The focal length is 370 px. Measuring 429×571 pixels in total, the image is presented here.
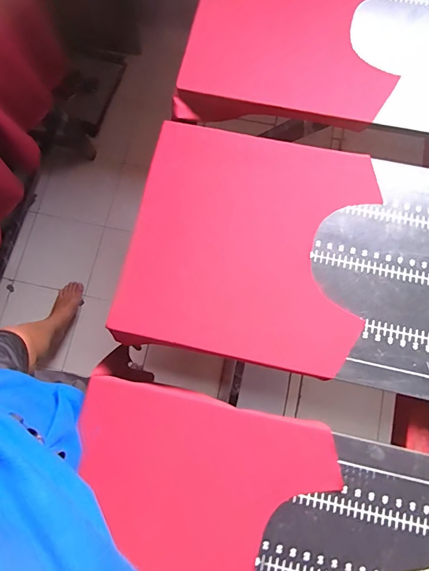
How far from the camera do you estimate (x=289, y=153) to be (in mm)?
679

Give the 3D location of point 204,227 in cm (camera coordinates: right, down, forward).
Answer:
(-1.8, -10.7, 67.8)

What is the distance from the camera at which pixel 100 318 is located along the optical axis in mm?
1589

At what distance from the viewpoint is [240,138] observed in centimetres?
68.7

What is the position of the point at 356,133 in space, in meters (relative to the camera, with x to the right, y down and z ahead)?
(0.278, -0.299, 0.721)

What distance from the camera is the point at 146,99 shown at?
189.3 centimetres

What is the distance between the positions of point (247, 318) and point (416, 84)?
57.0 cm

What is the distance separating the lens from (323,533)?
0.545m

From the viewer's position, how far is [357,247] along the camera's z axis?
0.637 metres

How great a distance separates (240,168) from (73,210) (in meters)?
1.254

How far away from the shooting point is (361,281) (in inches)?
24.69

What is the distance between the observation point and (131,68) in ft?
6.137

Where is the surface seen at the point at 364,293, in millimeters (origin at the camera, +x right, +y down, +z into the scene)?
(253, 14, 622)

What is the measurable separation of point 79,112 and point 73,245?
0.638 m

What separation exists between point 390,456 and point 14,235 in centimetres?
156.5

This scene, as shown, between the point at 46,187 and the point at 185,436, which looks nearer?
the point at 185,436

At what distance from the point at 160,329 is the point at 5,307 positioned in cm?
124.3

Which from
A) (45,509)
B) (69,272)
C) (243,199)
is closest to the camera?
(45,509)

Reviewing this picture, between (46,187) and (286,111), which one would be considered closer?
(286,111)

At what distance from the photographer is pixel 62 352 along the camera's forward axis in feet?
5.019

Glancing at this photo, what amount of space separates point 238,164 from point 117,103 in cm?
146.3

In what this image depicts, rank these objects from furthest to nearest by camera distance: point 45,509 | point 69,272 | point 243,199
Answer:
point 69,272 → point 243,199 → point 45,509

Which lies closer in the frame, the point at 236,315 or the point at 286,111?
the point at 236,315
